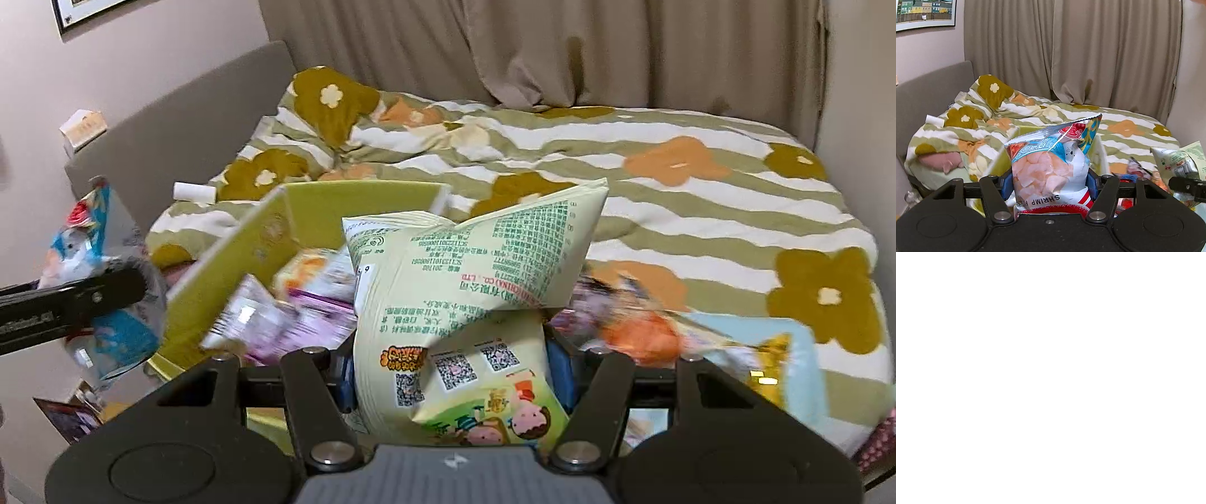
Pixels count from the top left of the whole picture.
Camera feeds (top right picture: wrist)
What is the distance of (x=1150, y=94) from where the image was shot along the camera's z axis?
131.6cm

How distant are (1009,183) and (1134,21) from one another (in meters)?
1.554

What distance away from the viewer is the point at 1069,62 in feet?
4.269

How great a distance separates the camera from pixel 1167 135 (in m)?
1.010

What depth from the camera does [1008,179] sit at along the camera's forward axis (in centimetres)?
11.0

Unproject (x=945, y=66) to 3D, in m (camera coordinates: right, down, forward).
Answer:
(-0.958, -0.561, 1.163)

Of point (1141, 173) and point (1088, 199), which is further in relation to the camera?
point (1141, 173)

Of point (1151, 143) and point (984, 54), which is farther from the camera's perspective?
point (984, 54)

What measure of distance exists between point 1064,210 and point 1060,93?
1.323 metres

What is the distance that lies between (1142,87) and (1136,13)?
70.9cm

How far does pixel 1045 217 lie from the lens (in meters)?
0.059

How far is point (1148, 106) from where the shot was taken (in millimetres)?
1371

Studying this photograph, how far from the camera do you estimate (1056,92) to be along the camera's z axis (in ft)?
4.457

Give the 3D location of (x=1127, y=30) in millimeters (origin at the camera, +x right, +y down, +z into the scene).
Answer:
(674, -850, 1112)

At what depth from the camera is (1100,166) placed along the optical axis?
380 millimetres

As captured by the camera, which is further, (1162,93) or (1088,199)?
(1162,93)

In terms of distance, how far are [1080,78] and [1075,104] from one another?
0.238 metres
